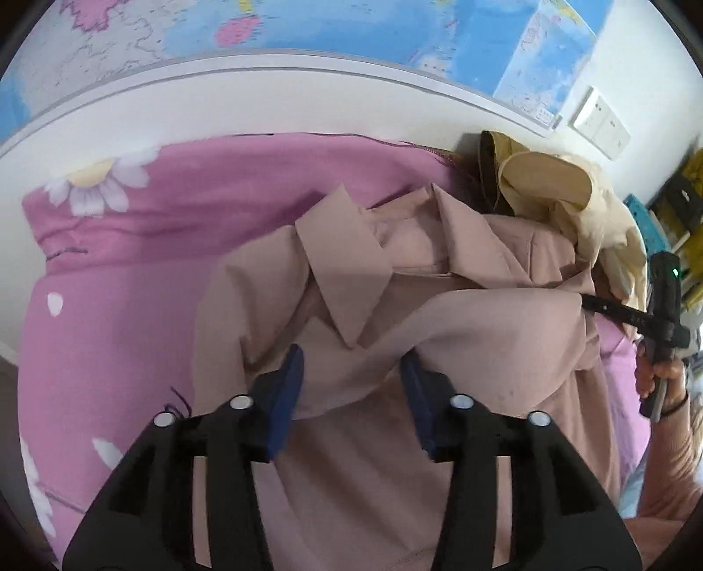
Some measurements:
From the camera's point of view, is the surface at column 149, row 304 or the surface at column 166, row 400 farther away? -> The surface at column 149, row 304, I'd say.
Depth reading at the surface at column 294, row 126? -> Maybe 0.232 meters.
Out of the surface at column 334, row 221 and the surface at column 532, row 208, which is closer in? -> the surface at column 334, row 221
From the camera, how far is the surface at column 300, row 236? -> The depth is 0.205 meters.
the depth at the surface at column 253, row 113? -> Depth: 0.206 meters.
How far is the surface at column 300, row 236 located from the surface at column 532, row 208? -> Roughly 0.267 meters in a straight line.
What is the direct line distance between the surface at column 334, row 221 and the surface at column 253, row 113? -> They're about 0.134 meters apart.
